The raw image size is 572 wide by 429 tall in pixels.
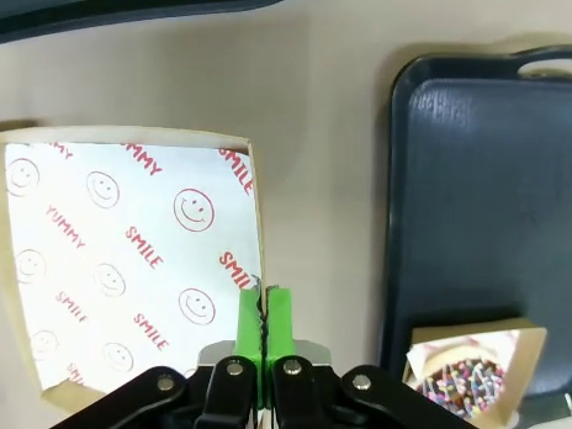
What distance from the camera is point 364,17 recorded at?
28.7cm

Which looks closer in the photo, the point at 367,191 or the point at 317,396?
the point at 317,396

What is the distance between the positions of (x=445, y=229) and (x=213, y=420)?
0.974 ft

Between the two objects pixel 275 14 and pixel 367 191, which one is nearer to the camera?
pixel 275 14

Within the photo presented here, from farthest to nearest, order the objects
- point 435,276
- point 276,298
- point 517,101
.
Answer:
point 435,276
point 517,101
point 276,298

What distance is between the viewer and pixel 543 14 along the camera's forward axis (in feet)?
0.908

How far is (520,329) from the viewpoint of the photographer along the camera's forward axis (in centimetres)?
35.3

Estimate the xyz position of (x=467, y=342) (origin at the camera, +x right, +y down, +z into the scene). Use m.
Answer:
(0.157, 0.110, 0.355)

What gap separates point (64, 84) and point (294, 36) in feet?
0.593

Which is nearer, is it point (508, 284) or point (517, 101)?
point (517, 101)

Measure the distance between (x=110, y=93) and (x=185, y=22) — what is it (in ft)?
0.260

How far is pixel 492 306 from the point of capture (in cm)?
37.7

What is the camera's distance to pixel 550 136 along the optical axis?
31.1 centimetres

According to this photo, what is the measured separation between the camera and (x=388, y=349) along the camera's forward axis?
393 millimetres

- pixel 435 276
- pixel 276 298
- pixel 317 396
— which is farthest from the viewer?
pixel 435 276

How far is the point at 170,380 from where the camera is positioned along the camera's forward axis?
0.336 feet

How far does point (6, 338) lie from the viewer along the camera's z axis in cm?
42.8

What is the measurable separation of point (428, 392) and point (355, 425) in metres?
0.317

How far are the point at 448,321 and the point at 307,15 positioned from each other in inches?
11.27

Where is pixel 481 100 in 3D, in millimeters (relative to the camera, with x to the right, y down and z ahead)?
(145, -82, 302)

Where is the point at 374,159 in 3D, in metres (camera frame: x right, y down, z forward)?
(0.066, -0.041, 0.330)

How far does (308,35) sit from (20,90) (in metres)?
0.236

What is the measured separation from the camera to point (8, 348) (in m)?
0.435
